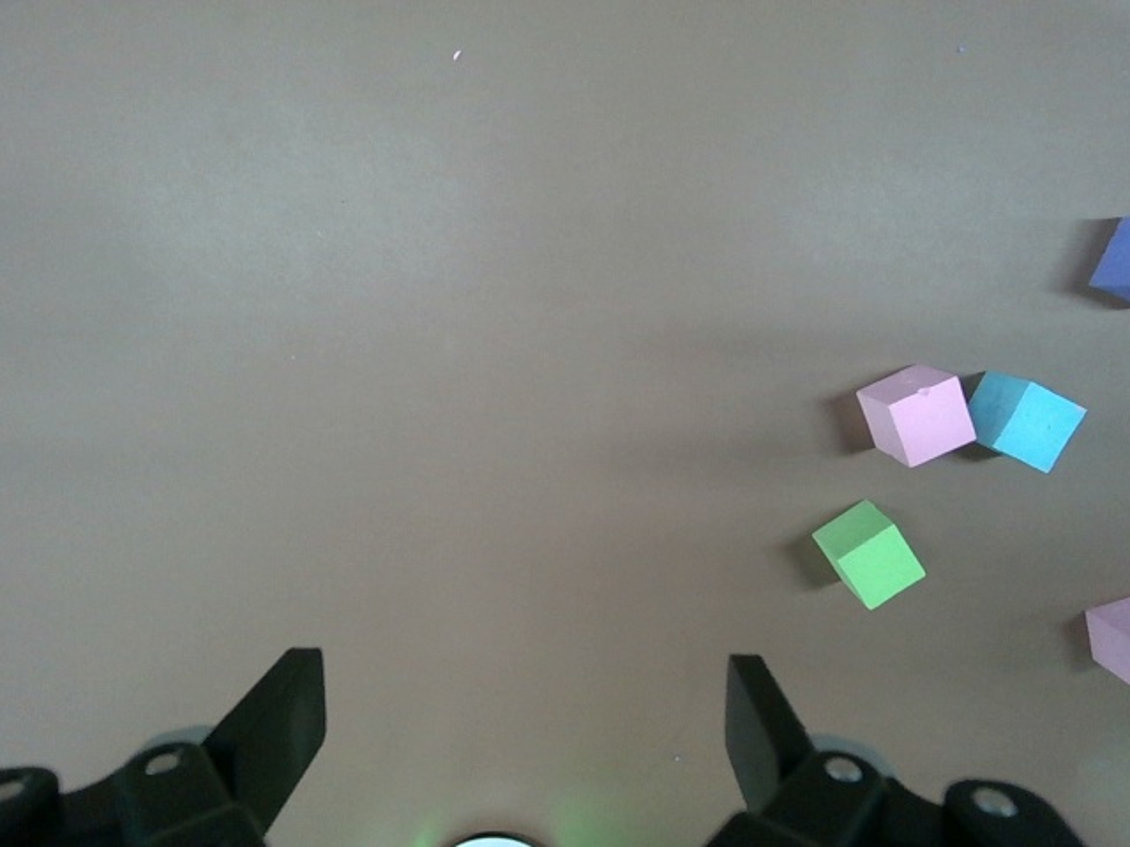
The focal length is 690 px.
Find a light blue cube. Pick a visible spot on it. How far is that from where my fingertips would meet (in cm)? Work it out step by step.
Where the fingertips would meet: pixel (527, 689), depth ≈ 16.4 cm
Light blue cube: pixel (1021, 419), depth ≈ 56.8 cm
Ahead = object depth - fingertip depth = 56.8 - 16.4 = 40.4 cm
Right of the fingertips ≈ 38.8 cm
Down from the fingertips ≈ -7.2 cm
Distance = √(ahead² + right² + down²) = √(40.4² + 38.8² + (-7.2)²) = 56.5 cm
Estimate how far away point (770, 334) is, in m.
0.603
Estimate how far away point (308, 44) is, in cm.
53.5
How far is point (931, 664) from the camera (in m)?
0.689
